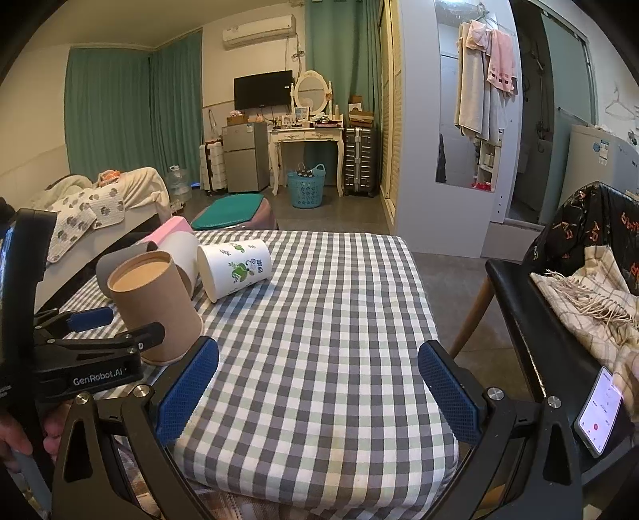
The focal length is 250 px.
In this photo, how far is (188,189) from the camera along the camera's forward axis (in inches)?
103.96

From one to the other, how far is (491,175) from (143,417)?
1.609m

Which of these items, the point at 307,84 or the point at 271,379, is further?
the point at 307,84

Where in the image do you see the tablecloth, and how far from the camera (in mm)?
[320,320], 255 mm

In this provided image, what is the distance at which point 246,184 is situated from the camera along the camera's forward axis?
2630mm

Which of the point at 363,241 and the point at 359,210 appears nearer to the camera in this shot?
the point at 363,241

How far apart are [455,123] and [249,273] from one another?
131.6cm

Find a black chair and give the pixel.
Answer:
(530, 320)

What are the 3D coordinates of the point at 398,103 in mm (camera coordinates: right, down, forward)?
(541, -1139, 1358)

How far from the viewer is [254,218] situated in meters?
0.666

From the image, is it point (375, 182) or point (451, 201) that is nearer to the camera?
point (451, 201)

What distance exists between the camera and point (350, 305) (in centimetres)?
27.4

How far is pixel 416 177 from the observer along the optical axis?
1.187 m

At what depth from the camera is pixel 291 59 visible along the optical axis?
2048 millimetres

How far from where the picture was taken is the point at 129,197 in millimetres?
1191

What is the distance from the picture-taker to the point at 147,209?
4.532 feet

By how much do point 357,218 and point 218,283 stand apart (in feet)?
5.815

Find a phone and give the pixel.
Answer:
(599, 411)

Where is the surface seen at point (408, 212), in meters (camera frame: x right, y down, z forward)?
(0.501, -0.318, 1.304)

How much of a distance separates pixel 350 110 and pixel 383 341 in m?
2.640
